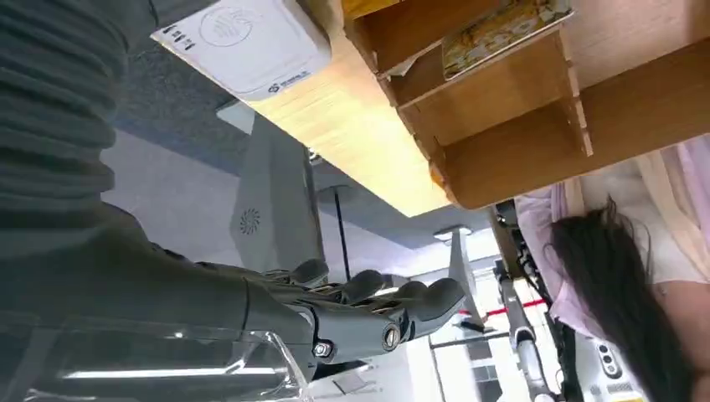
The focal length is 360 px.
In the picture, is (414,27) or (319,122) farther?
(319,122)

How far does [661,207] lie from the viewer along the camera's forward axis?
2.260 feet

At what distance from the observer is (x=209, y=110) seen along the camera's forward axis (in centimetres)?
141.0

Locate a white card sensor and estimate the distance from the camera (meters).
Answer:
(243, 42), 0.228 meters

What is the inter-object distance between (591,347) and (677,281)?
0.838 metres

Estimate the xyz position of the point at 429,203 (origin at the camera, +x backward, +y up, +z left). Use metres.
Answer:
(-0.669, -0.001, -0.136)

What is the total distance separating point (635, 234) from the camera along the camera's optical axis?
714 mm

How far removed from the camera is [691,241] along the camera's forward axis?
0.670m

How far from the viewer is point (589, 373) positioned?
1388mm

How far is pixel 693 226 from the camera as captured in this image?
667 mm

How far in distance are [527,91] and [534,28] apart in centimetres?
13.0

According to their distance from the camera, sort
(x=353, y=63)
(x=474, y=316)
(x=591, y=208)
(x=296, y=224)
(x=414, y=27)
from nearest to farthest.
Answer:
(x=414, y=27), (x=353, y=63), (x=591, y=208), (x=296, y=224), (x=474, y=316)

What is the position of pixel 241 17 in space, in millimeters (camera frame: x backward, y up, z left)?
(-212, 110, 67)

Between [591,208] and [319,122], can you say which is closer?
[319,122]

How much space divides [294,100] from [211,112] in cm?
122.6

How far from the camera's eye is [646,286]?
2.336ft

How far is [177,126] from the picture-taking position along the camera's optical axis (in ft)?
4.820

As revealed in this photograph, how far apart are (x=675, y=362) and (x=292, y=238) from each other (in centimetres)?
97.4
